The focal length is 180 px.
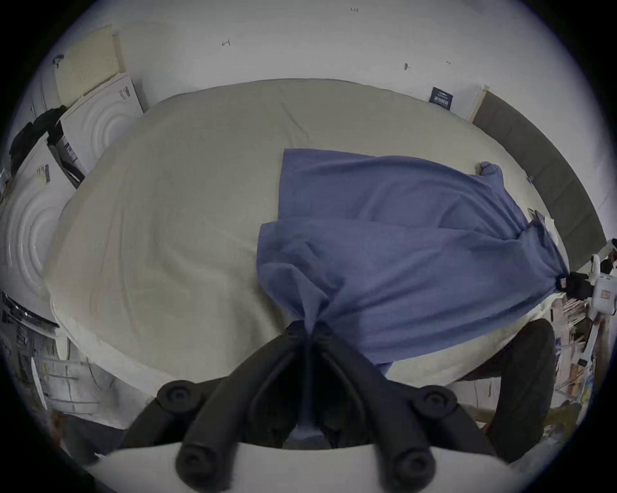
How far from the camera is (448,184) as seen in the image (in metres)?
0.232

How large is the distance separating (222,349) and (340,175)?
25.1 centimetres

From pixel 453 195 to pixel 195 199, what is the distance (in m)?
0.390

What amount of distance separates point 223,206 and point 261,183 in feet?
0.200

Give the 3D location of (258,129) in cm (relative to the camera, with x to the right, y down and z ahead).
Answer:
(-10.3, -24.2, 31.5)

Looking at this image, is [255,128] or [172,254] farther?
[255,128]

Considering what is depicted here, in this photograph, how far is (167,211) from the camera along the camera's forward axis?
0.210 metres

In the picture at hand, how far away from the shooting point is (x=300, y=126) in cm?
32.3

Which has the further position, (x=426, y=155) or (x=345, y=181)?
(x=426, y=155)

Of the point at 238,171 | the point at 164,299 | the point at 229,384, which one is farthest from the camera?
the point at 238,171

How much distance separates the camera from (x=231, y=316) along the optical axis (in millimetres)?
157

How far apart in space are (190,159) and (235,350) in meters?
0.326

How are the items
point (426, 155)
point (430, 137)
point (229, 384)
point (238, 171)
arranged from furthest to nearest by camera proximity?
1. point (430, 137)
2. point (426, 155)
3. point (238, 171)
4. point (229, 384)

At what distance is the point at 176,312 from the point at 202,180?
0.642 ft

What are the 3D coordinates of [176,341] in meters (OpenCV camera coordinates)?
(-0.136, 0.097, 0.139)

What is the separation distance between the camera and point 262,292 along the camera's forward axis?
16.9cm

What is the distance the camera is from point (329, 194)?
223 mm

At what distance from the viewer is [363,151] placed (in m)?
0.289

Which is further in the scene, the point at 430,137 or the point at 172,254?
the point at 430,137

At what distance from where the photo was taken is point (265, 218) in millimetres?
209

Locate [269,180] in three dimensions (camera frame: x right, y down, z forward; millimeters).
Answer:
(-56, -93, 239)

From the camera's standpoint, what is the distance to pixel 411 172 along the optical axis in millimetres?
239

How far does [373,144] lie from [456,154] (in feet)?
0.959
